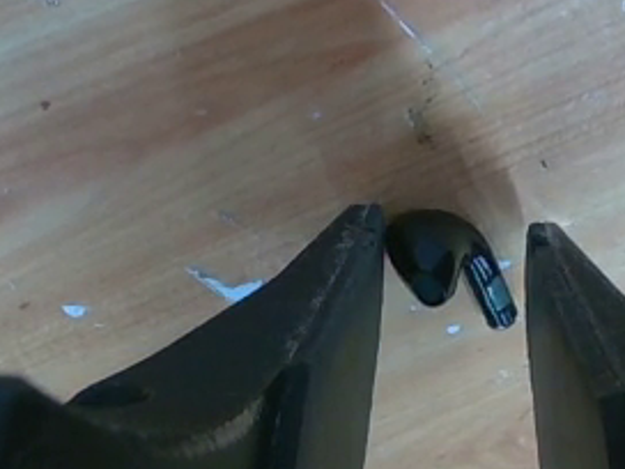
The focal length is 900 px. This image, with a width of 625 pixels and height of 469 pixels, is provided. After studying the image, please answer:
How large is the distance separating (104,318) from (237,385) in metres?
0.084

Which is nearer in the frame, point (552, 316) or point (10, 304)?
point (552, 316)

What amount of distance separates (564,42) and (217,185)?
6.0 cm

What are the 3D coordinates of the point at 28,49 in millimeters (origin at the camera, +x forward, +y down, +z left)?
(133, -27, 40)

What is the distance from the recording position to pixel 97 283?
15.7cm

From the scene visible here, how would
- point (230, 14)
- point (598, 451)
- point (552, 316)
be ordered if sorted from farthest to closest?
1. point (230, 14)
2. point (552, 316)
3. point (598, 451)

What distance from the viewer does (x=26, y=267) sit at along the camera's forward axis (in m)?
0.154

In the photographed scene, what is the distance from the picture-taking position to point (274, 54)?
135 mm

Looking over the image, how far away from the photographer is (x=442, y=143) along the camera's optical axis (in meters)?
0.146

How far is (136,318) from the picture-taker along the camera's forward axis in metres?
0.161

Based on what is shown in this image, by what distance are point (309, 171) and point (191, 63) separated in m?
0.026

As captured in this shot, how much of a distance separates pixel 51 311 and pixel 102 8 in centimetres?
5.4

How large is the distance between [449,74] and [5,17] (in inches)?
2.56

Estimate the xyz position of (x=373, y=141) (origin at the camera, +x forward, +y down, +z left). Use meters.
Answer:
(0.145, -0.015, -0.010)

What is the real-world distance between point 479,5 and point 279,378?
0.074 metres

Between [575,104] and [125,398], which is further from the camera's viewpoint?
[575,104]

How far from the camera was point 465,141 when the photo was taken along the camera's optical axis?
0.478ft

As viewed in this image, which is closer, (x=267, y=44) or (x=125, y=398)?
(x=125, y=398)

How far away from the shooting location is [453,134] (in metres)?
0.145

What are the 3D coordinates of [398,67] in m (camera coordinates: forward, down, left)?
(0.138, -0.026, -0.013)

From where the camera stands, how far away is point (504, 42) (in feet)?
0.447

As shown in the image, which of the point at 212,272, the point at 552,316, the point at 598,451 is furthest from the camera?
the point at 212,272

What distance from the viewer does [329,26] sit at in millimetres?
133
